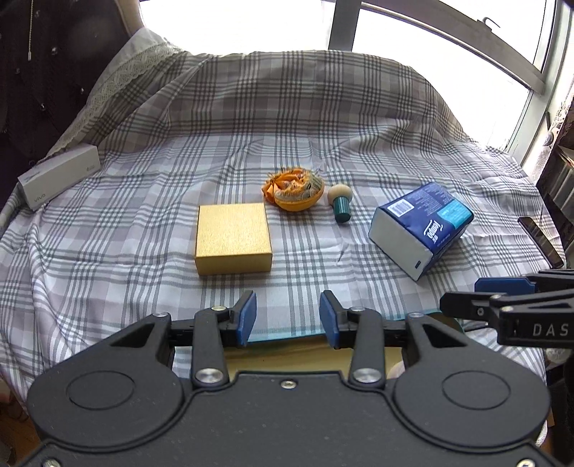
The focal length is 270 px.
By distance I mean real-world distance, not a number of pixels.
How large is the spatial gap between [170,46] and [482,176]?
83.0 cm

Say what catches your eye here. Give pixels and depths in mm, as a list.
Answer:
- plaid bed [323,119]: 589 mm
- gold box [233,237]: 305 mm
- orange pouch [296,192]: 369 mm

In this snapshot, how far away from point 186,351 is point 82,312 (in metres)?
0.147

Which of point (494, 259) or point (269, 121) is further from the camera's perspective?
point (269, 121)

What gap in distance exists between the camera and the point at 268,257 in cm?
30.1

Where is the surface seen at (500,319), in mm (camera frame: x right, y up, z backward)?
(114, -46, -106)

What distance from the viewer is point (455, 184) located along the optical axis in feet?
1.691

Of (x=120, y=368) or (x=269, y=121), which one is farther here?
(x=269, y=121)

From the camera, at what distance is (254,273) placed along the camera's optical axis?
1.039 feet

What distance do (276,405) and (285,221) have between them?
0.340 metres

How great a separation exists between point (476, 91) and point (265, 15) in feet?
2.957

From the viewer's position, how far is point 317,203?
16.61 inches

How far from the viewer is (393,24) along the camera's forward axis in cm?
62.7

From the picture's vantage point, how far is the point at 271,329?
0.274 meters

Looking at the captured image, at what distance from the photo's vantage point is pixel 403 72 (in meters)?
0.562

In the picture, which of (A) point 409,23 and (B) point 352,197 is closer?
(B) point 352,197

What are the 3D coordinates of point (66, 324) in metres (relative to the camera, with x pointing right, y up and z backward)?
(-0.259, -0.105, -0.217)

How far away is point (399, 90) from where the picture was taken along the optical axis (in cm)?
57.3
